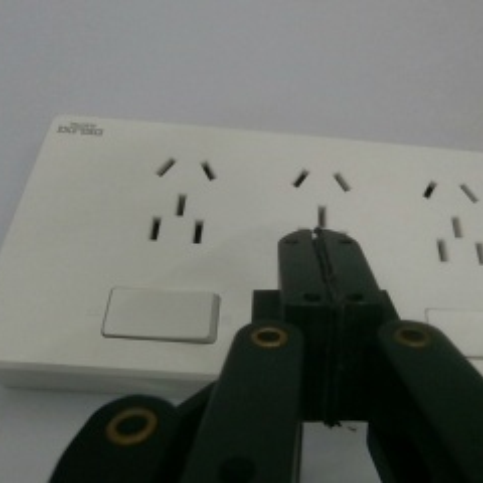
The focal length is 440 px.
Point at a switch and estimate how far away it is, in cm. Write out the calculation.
Position in the image: (174, 316)
Edge pixels: (108, 311), (216, 318)
Size in the image = sqrt((216 - 108)^2 + (318 - 311)^2) = 108 px
Physical size: about 2.9 cm
Distance = focal length * physical size / size in the image = 440 * 2.9 / 108 = 11.8 cm
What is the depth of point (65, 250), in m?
0.12
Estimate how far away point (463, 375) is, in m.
0.06
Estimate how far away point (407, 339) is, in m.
0.07
